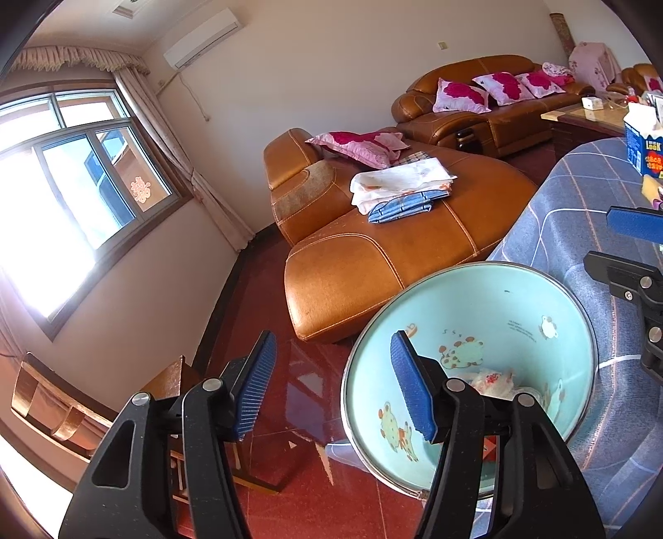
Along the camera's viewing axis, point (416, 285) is 9.9 in out.
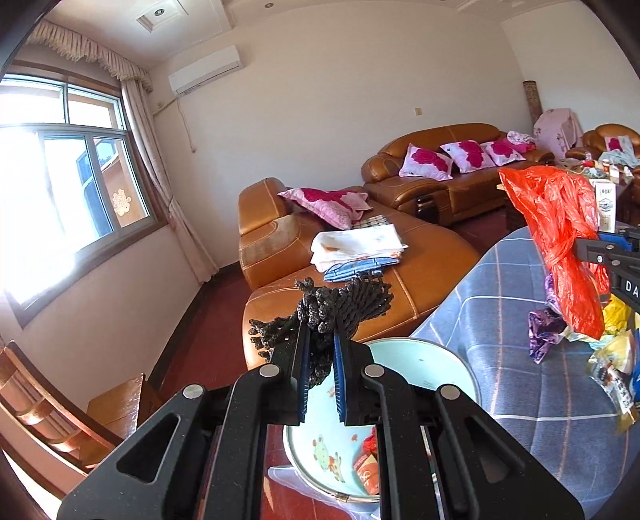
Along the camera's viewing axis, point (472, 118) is 91.3 in out.
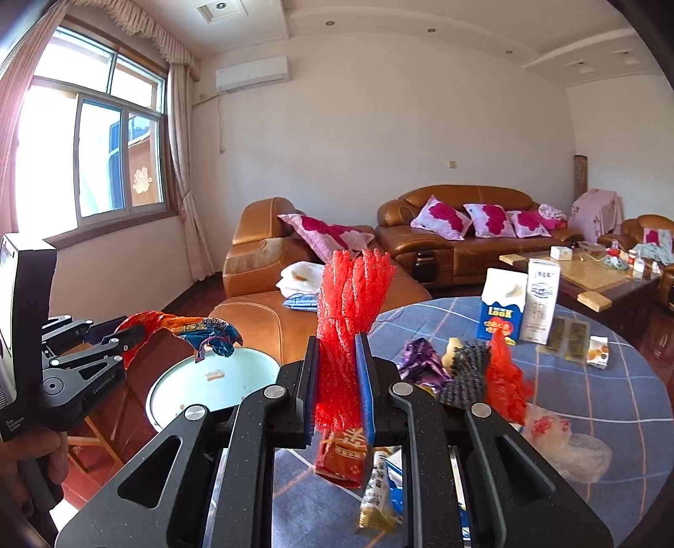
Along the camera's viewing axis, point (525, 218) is 80.2 in out.
